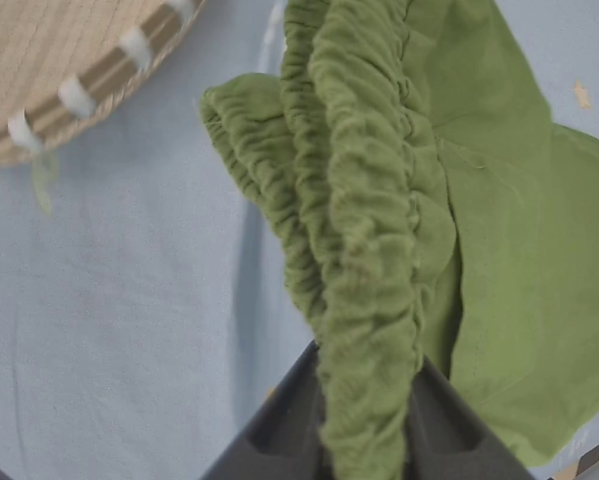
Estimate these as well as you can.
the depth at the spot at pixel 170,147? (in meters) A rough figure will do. Approx. 0.18 m.
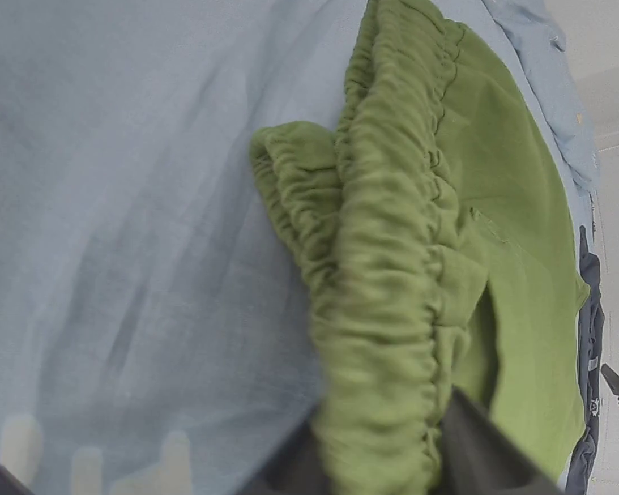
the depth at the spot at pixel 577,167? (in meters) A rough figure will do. Approx. 0.49 m.
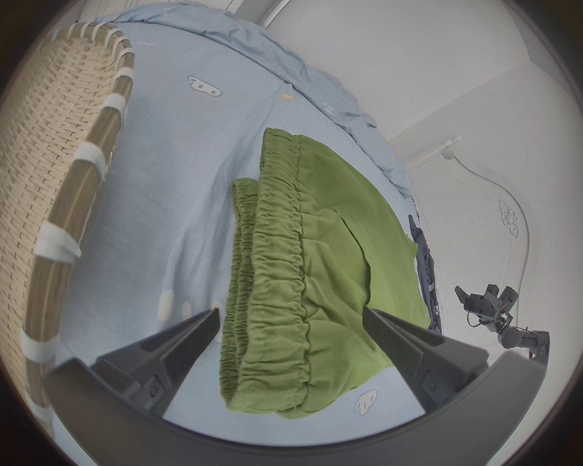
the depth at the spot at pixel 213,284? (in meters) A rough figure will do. Approx. 0.09 m.
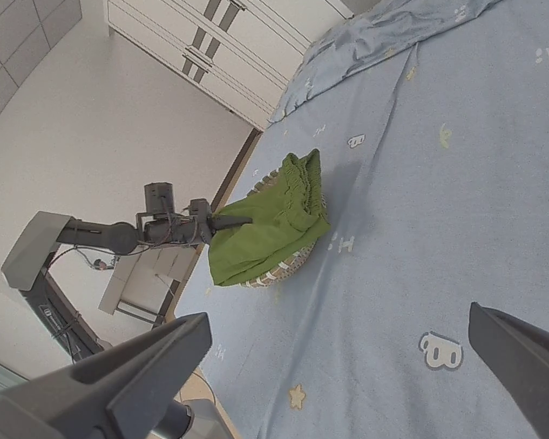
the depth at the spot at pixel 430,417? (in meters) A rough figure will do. Approx. 0.22 m.
